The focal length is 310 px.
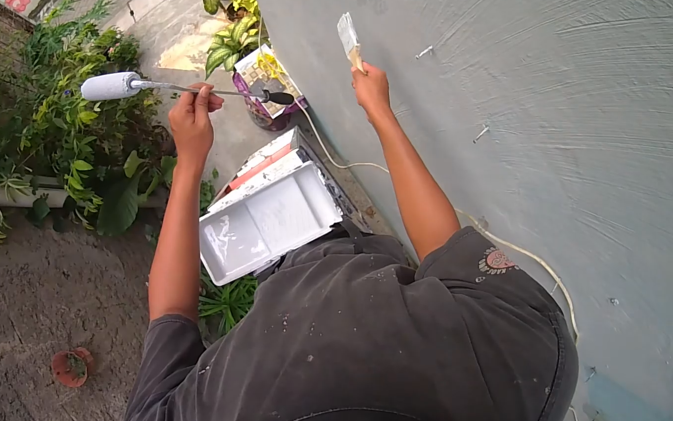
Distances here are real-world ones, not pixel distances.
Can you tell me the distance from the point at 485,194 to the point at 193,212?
23.83 inches

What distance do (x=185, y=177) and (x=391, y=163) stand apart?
34.2 cm

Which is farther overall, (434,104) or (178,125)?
(434,104)

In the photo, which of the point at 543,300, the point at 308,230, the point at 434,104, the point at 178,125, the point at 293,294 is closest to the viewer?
the point at 543,300

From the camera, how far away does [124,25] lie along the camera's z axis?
2.70 metres

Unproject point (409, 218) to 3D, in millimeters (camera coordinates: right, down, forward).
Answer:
(122, 14, 501)

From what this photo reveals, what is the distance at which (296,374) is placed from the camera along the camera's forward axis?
0.715 feet

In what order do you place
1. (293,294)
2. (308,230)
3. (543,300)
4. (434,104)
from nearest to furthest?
(543,300)
(293,294)
(434,104)
(308,230)

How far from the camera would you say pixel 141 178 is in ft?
6.49

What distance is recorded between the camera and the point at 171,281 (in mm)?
405

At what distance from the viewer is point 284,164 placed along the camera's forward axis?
0.70 meters

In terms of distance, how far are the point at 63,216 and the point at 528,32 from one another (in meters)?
2.13

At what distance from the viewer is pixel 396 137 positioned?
0.50 m

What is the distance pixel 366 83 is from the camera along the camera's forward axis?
1.699 feet

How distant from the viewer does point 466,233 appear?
38.6 cm

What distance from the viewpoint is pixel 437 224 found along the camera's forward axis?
0.47m

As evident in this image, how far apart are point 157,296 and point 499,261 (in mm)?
473

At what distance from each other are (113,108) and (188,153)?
1.93 m

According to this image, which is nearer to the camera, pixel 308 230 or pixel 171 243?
pixel 171 243

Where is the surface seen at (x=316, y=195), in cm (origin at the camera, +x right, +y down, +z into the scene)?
(-4.6, -3.4, 70.6)

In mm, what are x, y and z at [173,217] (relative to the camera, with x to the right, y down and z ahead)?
(-256, 15, 431)

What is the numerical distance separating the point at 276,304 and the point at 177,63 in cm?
309.1
